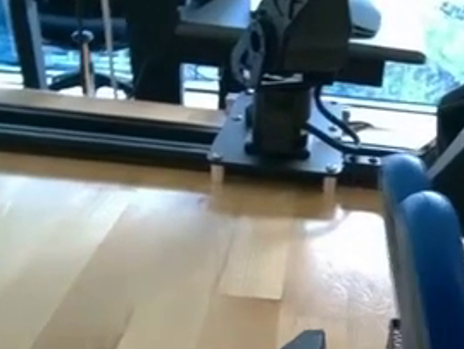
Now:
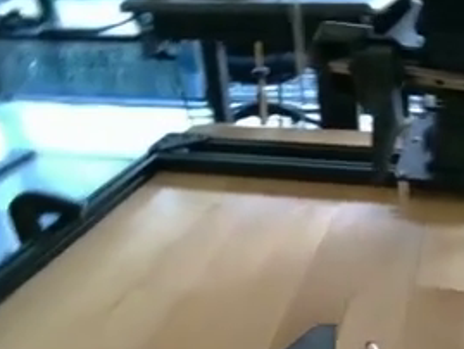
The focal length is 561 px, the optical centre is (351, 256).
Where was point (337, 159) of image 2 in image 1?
[139, 136]
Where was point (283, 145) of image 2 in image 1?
[71, 116]
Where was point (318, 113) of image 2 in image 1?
[132, 83]
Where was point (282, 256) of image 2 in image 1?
[47, 256]
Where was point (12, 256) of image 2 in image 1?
out of view
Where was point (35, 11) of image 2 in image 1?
out of view
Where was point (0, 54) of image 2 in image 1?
out of view
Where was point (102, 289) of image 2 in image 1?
out of view
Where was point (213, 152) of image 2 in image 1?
out of view
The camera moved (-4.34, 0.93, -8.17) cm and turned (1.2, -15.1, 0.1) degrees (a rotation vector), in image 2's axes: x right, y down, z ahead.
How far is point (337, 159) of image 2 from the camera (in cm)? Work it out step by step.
Same point in image 1: (139, 136)
Lens distortion: small
Corrected for the turn = (139, 136) rotated by (-1.2, 15.1, -0.1) degrees = (296, 155)
Disparity in x = 296 - 337 = -41 px
Pixels from centre = 296 - 351 = -55 px
Depth = (focal length × move right - pixels from centre × move ahead) / disparity = (561 × (-4.34) - (-55) × (-8.17)) / (-41) = (-2434.74 - 449.35) / (-41) = -2884.09 / (-41) = 70.3 cm
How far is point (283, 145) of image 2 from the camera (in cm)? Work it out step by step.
Same point in image 1: (71, 116)
Lens distortion: small
Corrected for the turn = (71, 116) rotated by (-1.2, 15.1, -0.1) degrees = (238, 140)
Disparity in x = 238 - 283 = -45 px
Pixels from centre = 238 - 351 = -113 px
Depth = (focal length × move right - pixels from centre × move ahead) / disparity = (561 × (-4.34) - (-113) × (-8.17)) / (-45) = (-2434.74 - 923.21) / (-45) = -3357.95 / (-45) = 74.6 cm
